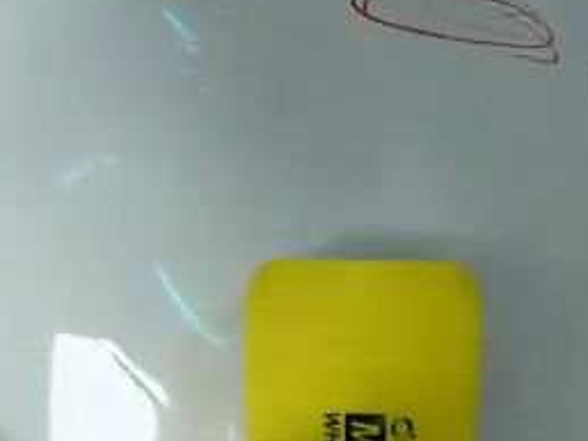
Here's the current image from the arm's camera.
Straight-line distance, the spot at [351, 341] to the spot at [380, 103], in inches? 2.8 inches
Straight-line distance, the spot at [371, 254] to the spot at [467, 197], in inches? 1.2 inches
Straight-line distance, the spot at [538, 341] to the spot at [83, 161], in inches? 5.6 inches
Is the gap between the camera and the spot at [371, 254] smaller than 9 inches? yes
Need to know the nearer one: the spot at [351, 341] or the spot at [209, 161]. the spot at [351, 341]
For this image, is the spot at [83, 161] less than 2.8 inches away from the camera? no
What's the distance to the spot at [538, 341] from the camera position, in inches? 4.5 inches
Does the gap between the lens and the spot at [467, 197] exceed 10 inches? no
